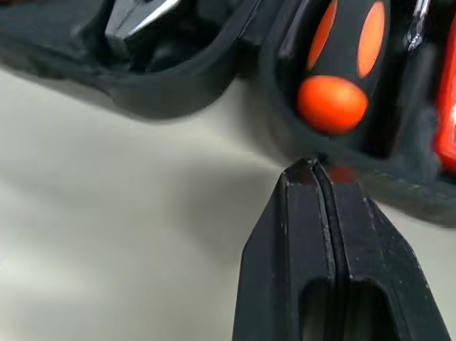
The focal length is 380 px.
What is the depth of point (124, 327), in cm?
9.8
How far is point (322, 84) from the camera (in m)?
0.109
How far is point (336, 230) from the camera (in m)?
0.067
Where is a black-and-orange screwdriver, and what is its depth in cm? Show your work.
Pixel: (350, 42)
Edges: (322, 19), (387, 36)
Span in the image = sqrt((387 - 322)^2 + (36 - 19)^2) = 67 px
True span: about 2.1 cm
Distance = focal length * true span / span in the image = 380 * 2.1 / 67 = 11.9 cm
